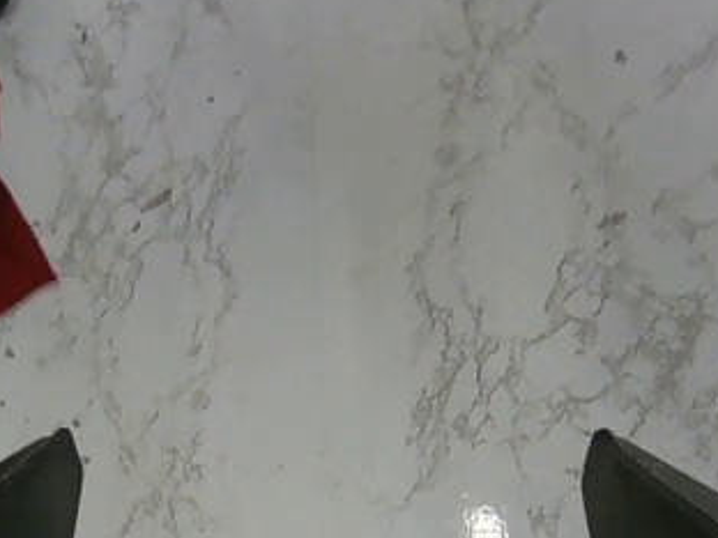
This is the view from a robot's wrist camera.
nearer item, pixel <100, 513> vs pixel <562, 520>: Pixel <562, 520>.
pixel <429, 419> vs pixel <153, 433> nearer: Pixel <429, 419>.
pixel <14, 74> depth from viewpoint: 66.5 centimeters.
pixel <12, 431> depth from viewpoint: 57.4 centimeters.
pixel <153, 433> to pixel <571, 141> dist: 28.5 centimeters.
true distance pixel <14, 74> to pixel <100, 513>: 33.6 centimeters.
depth reading for pixel <571, 141>: 44.9 centimeters.
3D distance between pixel <12, 431> and pixel <429, 419>: 29.3 centimeters.
